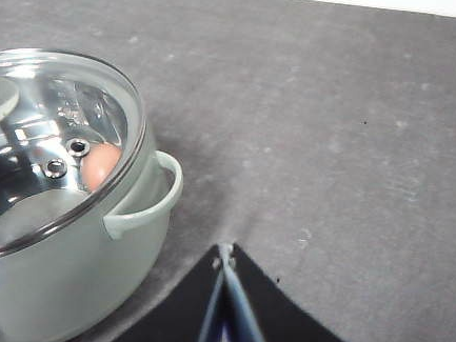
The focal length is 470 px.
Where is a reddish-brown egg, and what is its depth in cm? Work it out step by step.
Location: (99, 167)
Edges: (83, 182), (113, 145)
Size in pixels = √((113 - 83)² + (182 - 145)²) = 48 px
Physical size ≈ 4.5 cm
Depth = focal length × physical size / size in pixels = 470 × 4.5 / 48 = 44.1 cm
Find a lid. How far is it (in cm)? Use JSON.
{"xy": [7, 145], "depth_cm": 42.7}
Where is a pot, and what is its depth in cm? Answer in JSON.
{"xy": [38, 272], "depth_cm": 30.1}
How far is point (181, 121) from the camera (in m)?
0.575
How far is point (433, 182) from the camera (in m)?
0.479
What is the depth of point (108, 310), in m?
0.368
